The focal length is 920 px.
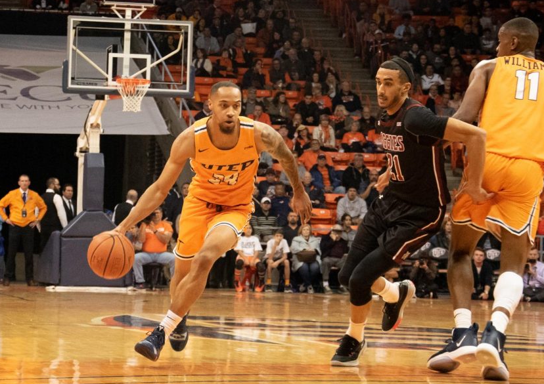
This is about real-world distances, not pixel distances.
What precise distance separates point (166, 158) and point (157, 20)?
19.1 feet

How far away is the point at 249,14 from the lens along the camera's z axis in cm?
2207

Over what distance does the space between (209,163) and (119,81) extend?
7.62 meters

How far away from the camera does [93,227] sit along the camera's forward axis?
14.1m

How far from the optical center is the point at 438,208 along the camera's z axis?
5.91 meters

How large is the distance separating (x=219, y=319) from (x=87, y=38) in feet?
35.1

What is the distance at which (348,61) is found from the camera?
915 inches

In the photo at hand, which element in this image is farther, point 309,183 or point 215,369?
point 309,183

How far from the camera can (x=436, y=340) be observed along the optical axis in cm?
812

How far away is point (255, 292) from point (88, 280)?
288 cm

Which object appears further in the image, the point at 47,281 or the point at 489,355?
the point at 47,281

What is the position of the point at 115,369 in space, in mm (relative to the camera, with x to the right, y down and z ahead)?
(-947, 1072, 5544)

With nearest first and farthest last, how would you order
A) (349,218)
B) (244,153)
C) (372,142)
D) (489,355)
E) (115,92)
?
(489,355) → (244,153) → (115,92) → (349,218) → (372,142)

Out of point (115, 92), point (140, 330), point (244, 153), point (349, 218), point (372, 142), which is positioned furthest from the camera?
point (372, 142)

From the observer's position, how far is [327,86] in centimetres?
2055

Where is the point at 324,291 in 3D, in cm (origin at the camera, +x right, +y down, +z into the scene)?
(94, 176, 1624)

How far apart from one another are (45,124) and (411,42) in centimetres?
927

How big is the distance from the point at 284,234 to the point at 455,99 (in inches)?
242

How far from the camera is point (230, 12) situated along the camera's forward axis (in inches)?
906

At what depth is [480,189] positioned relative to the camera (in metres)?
5.46

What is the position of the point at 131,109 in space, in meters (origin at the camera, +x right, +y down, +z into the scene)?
(-2.10, -1.24, 13.70)

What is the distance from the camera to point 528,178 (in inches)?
220

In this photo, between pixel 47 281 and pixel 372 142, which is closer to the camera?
pixel 47 281
